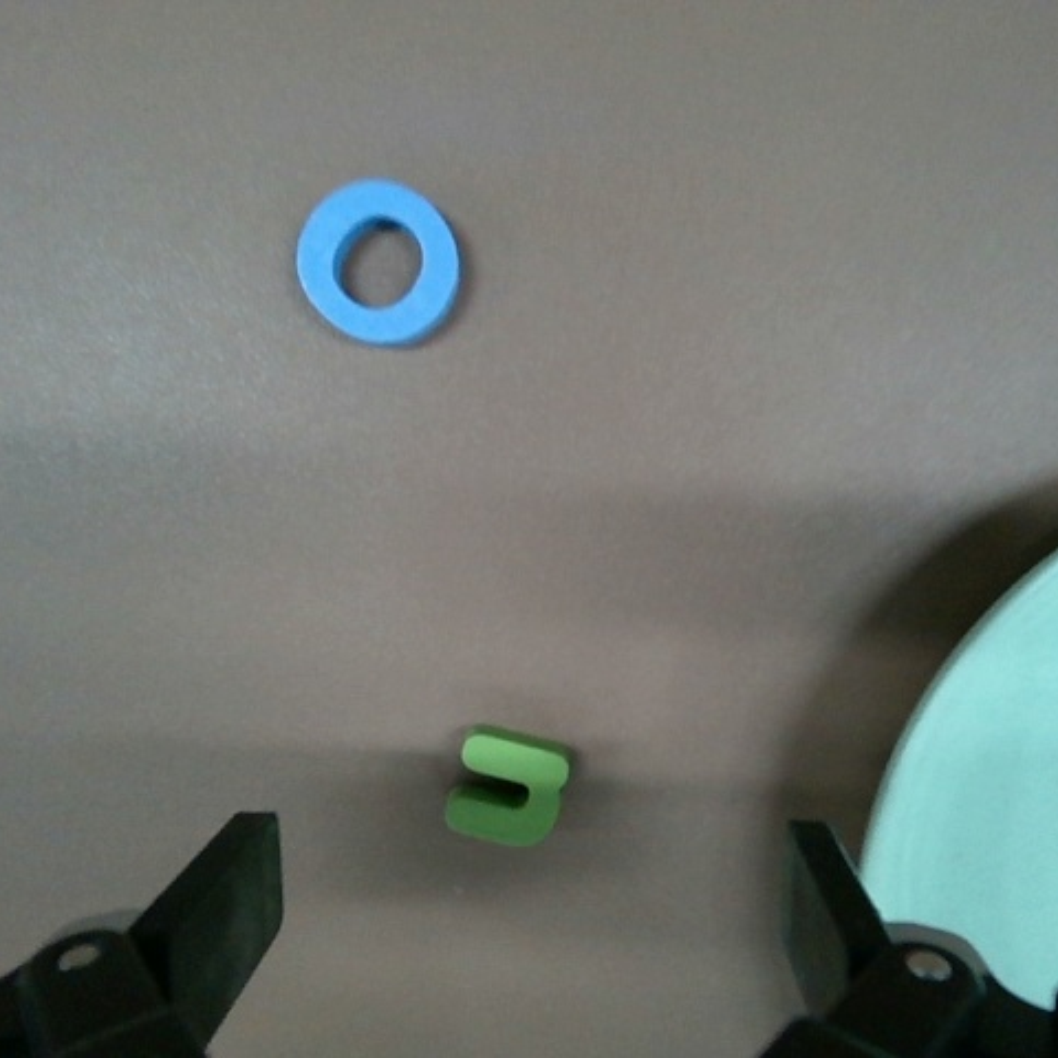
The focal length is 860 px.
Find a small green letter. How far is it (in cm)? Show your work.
Pixel: (514, 810)
Endpoints: (494, 840), (522, 734)
Span in pixels = √((522 - 494)² + (840 - 734)²) = 110 px
True span ≈ 2.4 cm
Depth = focal length · true span / span in pixels = 860 · 2.4 / 110 = 18.8 cm
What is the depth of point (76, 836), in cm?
19.1
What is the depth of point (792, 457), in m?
0.191
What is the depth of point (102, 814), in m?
0.191
